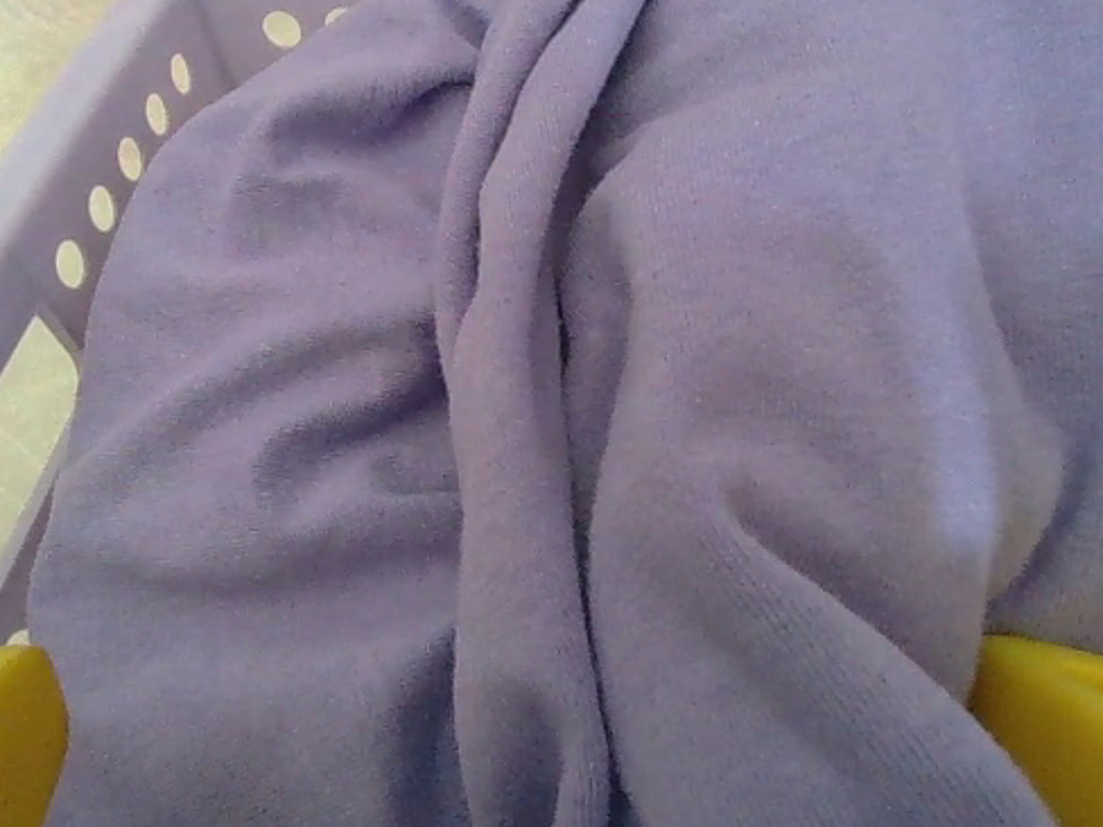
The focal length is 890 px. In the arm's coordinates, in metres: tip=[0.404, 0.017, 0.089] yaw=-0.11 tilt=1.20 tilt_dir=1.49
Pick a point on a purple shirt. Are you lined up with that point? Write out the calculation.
Purple shirt: pixel (679, 376)
Going straight down, the gripper lands at: (500, 690)
Gap right in the picture ≈ 0.018 m
Gap up in the picture ≈ 0.015 m
Picture right, in the arm's axes = (cos(yaw), sin(yaw)) = (cos(-0.11), sin(-0.11)) = (0.994, -0.110)
Picture up, in the arm's axes = (-sin(yaw), cos(yaw)) = (0.110, 0.994)
Move = gap right × picture right + gap up × picture up = 0.018 × (0.994, -0.110) + 0.015 × (0.110, 0.994) = (0.020, 0.013) m
Target = tip + move = (0.404, 0.017) + (0.020, 0.013) = (0.424, 0.030) m
Distance to move = √(0.020² + 0.013²) = 0.024 m
Lined up (within 0.02 m)? 0.024 ≥ 0.02, so no
